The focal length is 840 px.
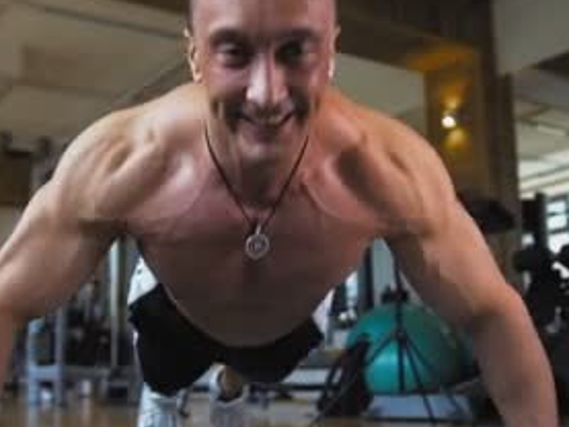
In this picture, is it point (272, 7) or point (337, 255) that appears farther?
point (337, 255)

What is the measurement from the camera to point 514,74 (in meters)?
6.13

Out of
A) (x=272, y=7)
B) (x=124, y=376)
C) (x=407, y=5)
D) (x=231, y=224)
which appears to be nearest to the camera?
(x=272, y=7)

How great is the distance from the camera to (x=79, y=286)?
1270mm

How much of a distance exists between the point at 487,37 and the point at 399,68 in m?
0.75

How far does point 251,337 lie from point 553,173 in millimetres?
7353

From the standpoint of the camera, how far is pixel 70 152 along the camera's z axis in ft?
4.28

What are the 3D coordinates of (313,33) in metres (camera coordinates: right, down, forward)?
(0.04, -0.24, 1.17)

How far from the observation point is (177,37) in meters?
6.51

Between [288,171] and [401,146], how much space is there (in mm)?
216

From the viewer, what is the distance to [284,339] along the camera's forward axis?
185 centimetres

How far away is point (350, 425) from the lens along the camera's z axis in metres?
3.95

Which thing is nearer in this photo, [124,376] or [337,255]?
[337,255]

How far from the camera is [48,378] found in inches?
248

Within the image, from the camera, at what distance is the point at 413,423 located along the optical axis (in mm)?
4033

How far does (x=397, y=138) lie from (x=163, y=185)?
406 mm

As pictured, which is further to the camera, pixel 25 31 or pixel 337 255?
pixel 25 31

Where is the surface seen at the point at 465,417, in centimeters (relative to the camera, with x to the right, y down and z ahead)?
(80, 91, 381)

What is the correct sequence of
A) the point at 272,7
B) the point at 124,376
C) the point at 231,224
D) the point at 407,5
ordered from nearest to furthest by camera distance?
the point at 272,7 < the point at 231,224 < the point at 407,5 < the point at 124,376

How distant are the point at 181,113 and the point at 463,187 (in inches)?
184

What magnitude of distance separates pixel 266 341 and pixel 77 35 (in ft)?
16.9

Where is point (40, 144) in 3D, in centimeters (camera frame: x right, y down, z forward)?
(-259, -73, 878)

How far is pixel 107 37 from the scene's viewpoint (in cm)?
647
